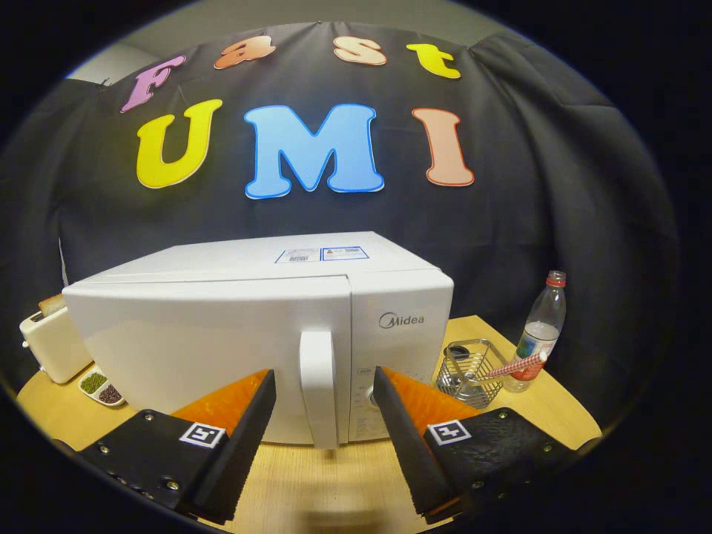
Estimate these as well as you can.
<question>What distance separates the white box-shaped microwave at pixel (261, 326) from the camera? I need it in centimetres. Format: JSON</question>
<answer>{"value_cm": 13.9}</answer>
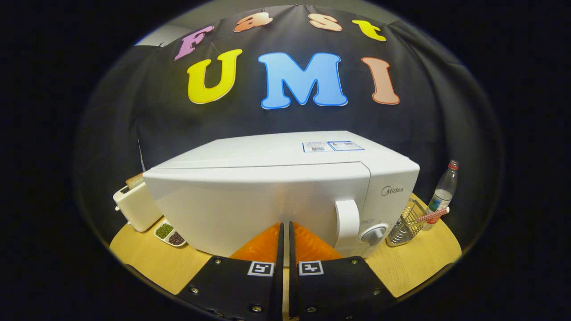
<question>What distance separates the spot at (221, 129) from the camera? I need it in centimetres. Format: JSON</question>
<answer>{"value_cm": 56.8}</answer>
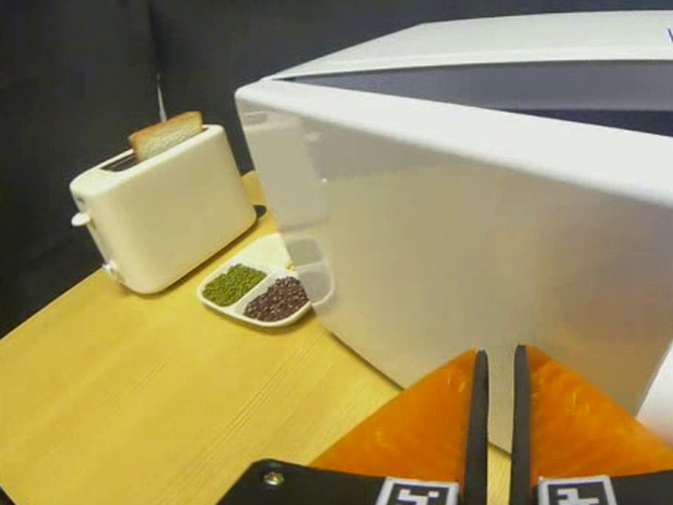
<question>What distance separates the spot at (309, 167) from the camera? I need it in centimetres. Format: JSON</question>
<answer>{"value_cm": 23.9}</answer>
